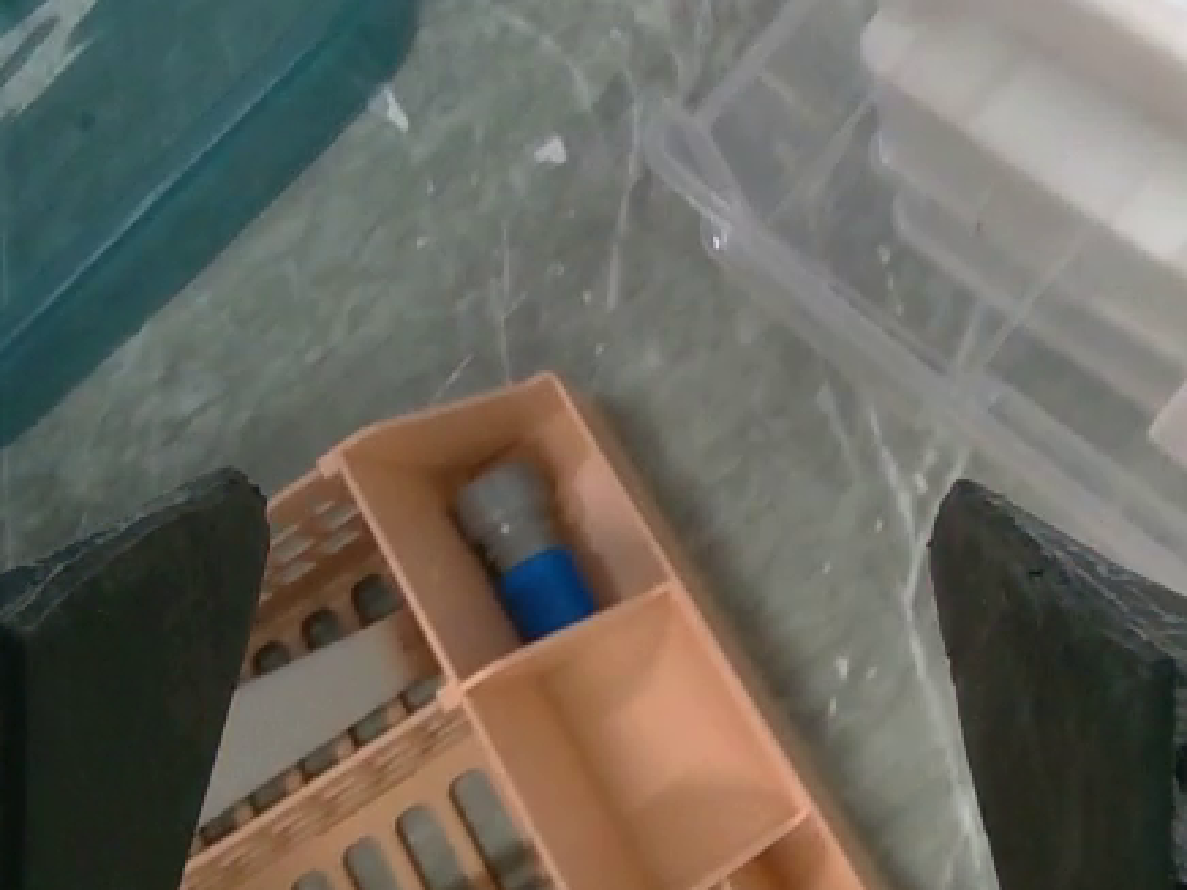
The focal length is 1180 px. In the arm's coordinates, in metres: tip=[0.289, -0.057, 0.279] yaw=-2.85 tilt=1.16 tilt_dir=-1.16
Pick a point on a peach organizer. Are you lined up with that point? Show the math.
Peach organizer: pixel (559, 836)
Spot straight below the gripper: (831, 600)
Offset right in the image ≈ -0.070 m
Offset up in the image ≈ -0.069 m
Image right, in the arm's axes = (cos(yaw), sin(yaw)) = (cos(-2.85), sin(-2.85)) = (-0.958, -0.287)
Image up, in the arm's axes = (-sin(yaw), cos(yaw)) = (0.287, -0.958)
Move = offset right × image right + offset up × image up = -0.070 × (-0.958, -0.287) + (-0.069) × (0.287, -0.958) = (0.047, 0.086) m
Goal = tip + move = (0.289, -0.057) + (0.047, 0.086) = (0.336, 0.029) m
Distance to move = √(0.047² + 0.086²) = 0.098 m
Lined up (within 0.02 m)? 0.098 ≥ 0.02, so no
